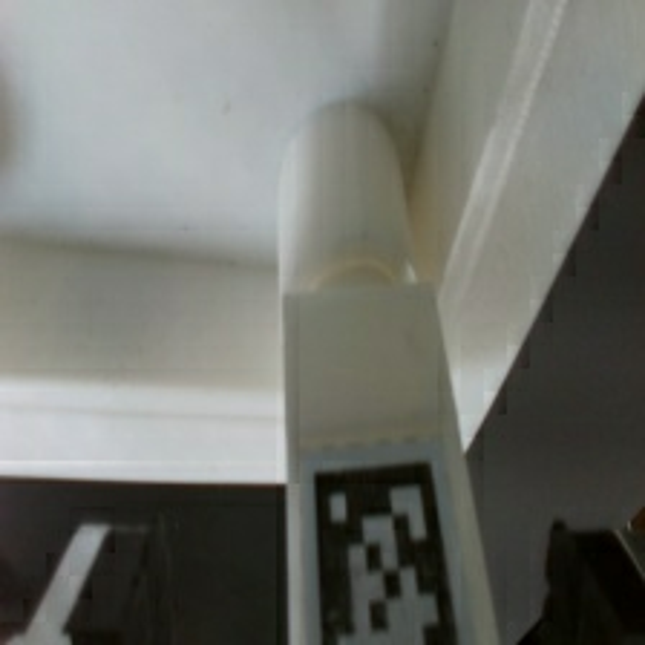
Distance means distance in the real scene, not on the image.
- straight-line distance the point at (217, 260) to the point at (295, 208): 1.4 in.
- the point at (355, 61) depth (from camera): 4.2 in.
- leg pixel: (370, 375)
